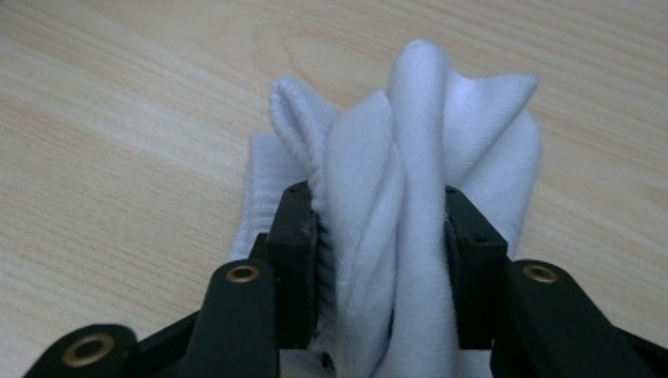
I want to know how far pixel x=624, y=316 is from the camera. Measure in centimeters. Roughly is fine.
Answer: Depth: 13 centimeters.
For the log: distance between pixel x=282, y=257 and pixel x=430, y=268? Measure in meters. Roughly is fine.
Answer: 0.03 meters or so.
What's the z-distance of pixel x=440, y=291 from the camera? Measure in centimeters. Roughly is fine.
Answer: Roughly 8 centimeters.
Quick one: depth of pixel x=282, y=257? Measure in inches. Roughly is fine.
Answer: It's 3 inches away.
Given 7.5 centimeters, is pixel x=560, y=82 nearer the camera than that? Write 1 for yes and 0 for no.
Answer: 0
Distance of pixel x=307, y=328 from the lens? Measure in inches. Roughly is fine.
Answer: Close to 3 inches.
